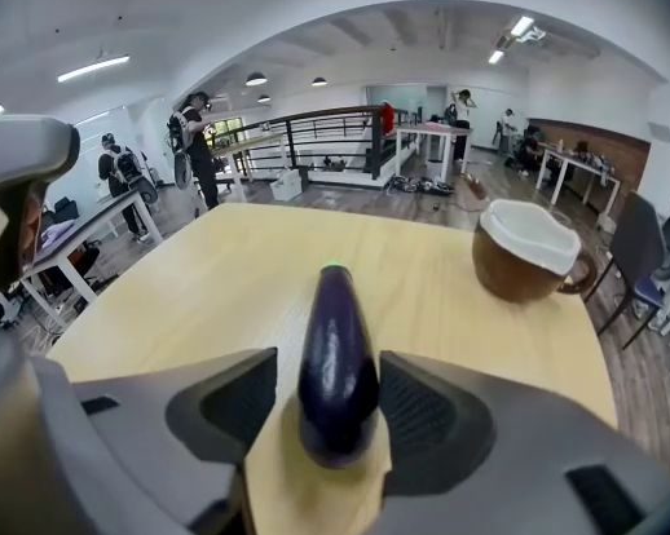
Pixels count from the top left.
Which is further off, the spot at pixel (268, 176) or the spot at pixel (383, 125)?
spot at pixel (268, 176)

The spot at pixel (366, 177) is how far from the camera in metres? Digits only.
2.67

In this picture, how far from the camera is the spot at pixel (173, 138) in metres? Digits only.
1.61

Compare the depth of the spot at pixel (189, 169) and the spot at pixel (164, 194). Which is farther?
spot at pixel (164, 194)

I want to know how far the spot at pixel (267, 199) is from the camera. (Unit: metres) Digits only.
2.60

